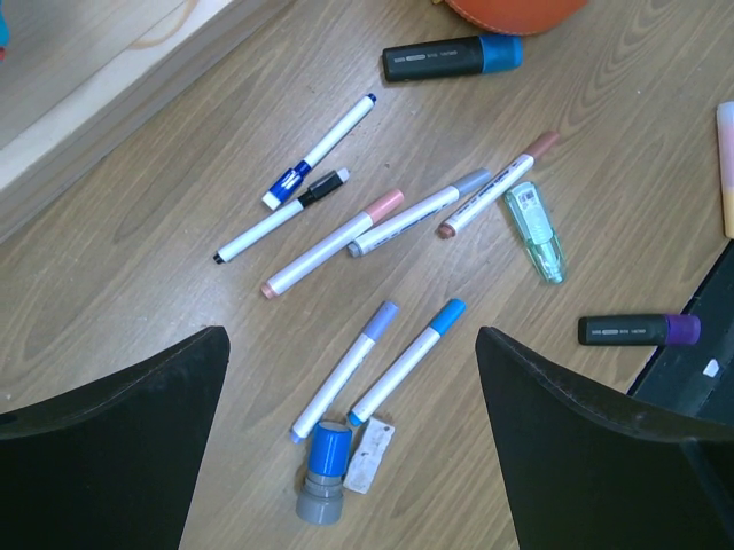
The depth of point <268, 288> is 0.315m.
The depth of point <627, 183> is 0.379m.
The depth of point <428, 46> is 0.327m.
The depth of point <279, 484> is 0.330m.
The depth of point <403, 402> is 0.347m.
The depth of point <56, 241> is 0.295m.
Point <627, 183> and point <428, 46> are 0.205m apart.
